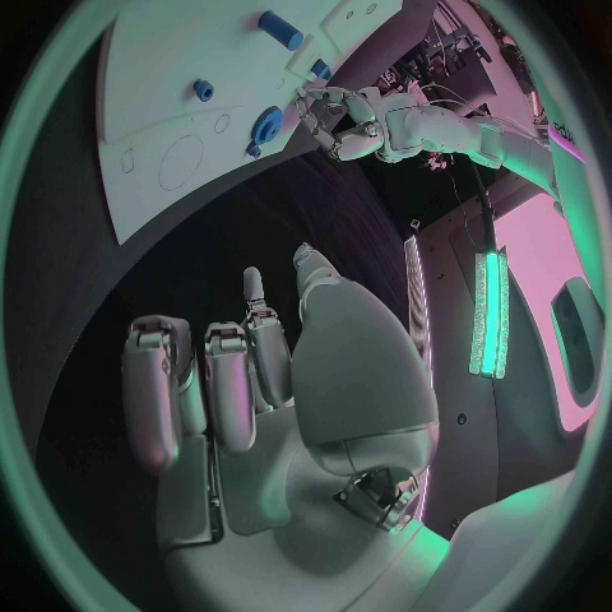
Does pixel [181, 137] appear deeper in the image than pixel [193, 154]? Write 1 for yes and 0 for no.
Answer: 0
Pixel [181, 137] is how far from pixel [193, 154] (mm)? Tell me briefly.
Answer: The segment joining pixel [193, 154] and pixel [181, 137] has a length of 41 mm.
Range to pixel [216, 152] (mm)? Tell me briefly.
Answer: Along the camera's viewing axis, pixel [216, 152] is 218 mm out.
